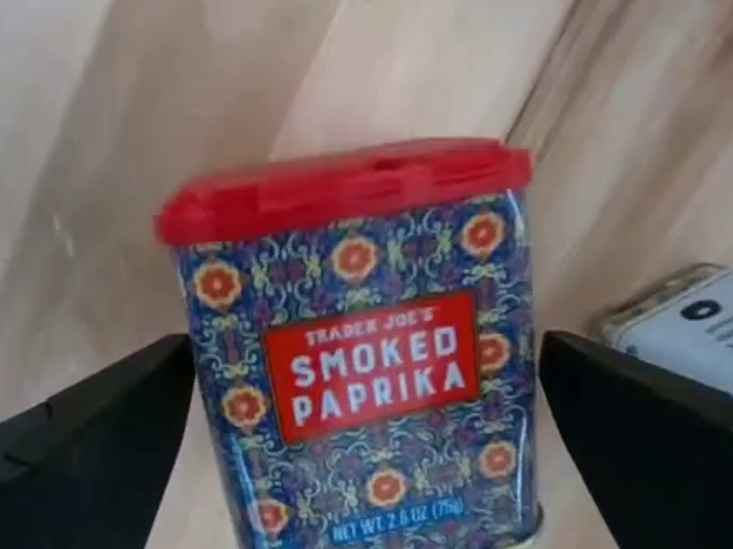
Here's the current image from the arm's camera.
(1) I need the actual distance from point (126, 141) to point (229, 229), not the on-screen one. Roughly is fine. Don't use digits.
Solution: Five centimetres
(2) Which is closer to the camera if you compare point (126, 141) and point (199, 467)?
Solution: Point (126, 141)
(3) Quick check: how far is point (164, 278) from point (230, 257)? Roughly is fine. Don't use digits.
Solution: Five centimetres
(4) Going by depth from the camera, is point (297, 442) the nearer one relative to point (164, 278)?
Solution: Yes
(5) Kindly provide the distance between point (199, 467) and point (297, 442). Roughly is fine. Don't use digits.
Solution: Six centimetres
